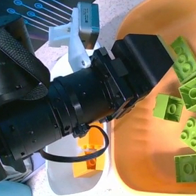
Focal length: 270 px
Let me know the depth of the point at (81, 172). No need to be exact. 44 centimetres
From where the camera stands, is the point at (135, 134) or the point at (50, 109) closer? The point at (50, 109)
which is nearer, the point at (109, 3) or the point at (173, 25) The point at (173, 25)
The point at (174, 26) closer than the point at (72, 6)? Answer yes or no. Yes
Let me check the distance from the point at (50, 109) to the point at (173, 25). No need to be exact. 23 centimetres
